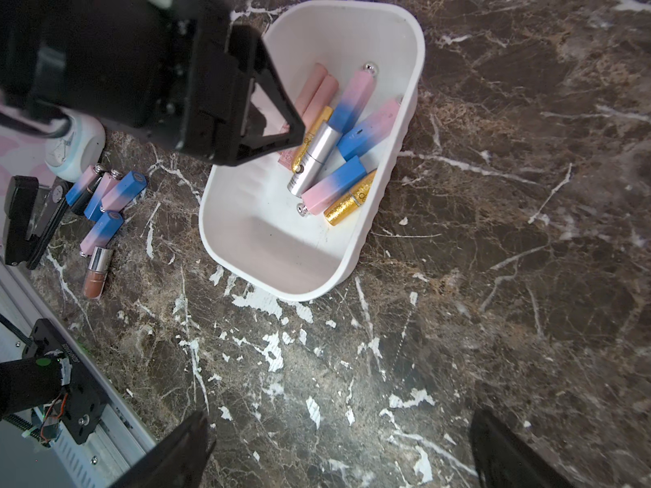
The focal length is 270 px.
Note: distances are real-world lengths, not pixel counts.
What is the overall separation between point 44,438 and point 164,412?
0.20 m

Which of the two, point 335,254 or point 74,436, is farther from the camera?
point 74,436

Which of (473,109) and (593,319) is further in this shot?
(473,109)

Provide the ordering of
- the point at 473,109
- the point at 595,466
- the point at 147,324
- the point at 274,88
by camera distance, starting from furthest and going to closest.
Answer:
the point at 147,324 → the point at 473,109 → the point at 595,466 → the point at 274,88

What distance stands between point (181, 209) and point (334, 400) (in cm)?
29.8

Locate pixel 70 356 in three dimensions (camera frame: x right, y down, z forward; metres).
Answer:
(-0.373, 0.154, 0.419)

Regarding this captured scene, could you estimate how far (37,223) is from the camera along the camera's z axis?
1.625 ft

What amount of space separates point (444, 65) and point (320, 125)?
0.445 feet

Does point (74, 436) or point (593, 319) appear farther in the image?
point (74, 436)

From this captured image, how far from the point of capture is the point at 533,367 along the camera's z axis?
21.0 centimetres

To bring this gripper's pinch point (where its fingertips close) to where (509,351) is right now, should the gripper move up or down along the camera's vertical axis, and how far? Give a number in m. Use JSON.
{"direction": "down", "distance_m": 0.031}

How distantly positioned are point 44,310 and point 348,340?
530 mm

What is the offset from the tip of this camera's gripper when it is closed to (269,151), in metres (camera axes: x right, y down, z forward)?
(-0.042, -0.108, 0.088)

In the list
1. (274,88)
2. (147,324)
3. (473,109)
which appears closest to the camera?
(274,88)

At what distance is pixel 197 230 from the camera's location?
1.199ft

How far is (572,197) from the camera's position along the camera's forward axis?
0.21 meters

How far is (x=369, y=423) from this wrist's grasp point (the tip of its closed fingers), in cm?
19.3

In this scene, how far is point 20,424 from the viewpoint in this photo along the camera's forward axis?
40.5cm

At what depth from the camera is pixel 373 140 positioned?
27.1cm

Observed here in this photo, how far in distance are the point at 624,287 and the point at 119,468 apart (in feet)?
1.86

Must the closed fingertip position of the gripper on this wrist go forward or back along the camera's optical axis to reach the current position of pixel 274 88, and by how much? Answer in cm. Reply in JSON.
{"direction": "forward", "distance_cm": 7.2}

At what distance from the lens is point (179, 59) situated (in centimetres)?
12.8

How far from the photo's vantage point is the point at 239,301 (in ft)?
1.07

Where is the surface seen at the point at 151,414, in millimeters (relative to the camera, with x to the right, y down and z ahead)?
(-219, 201, 357)

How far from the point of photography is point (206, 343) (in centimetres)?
33.7

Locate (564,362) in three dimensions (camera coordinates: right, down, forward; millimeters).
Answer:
(185, 86, 202)

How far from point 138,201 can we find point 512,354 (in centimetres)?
49.2
